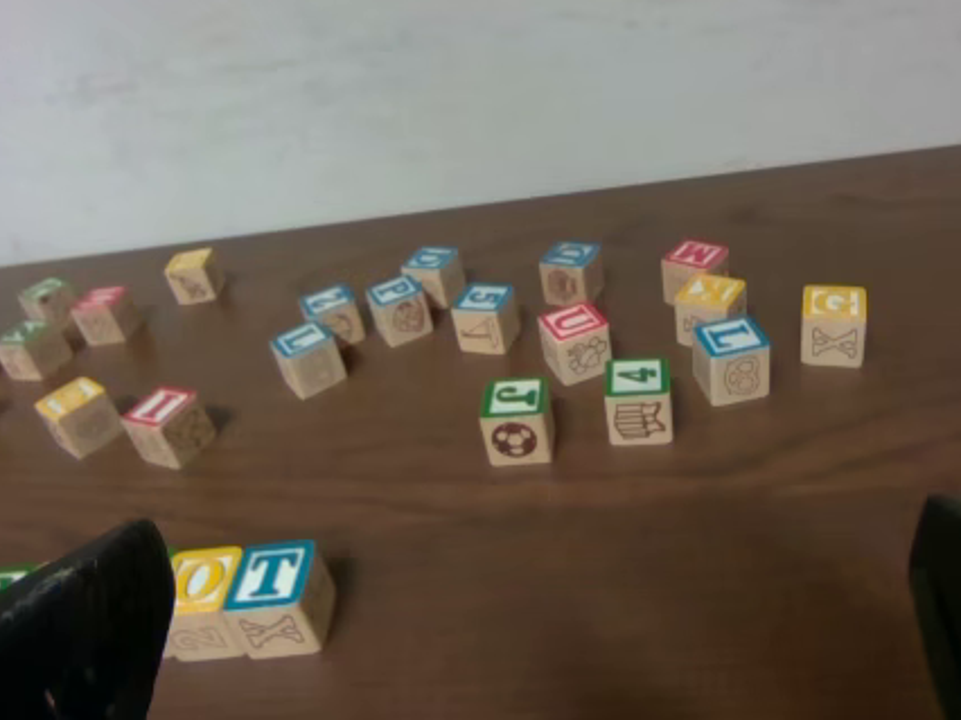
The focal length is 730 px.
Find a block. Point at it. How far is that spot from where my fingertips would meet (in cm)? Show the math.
Where the fingertips would meet: pixel (521, 579), depth ≈ 9.5 cm
Block: pixel (517, 418), depth ≈ 33.8 cm
Ahead = object depth - fingertip depth = 33.8 - 9.5 = 24.3 cm
Right of the fingertips ≈ -0.2 cm
Down from the fingertips ≈ 1.5 cm
Total distance = √(ahead² + right² + down²) = √(24.3² + (-0.2)² + 1.5²) = 24.3 cm
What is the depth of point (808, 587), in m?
0.272
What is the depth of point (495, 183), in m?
0.613
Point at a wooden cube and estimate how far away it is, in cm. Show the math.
Pixel: (283, 594)
Opposite edges: (279, 545), (279, 655)
Apparent size = 655 - 545 = 110 px
Actual size ≈ 4.1 cm
Depth = focal length · actual size / apparent size = 730 · 4.1 / 110 = 27.2 cm
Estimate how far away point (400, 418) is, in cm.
39.6
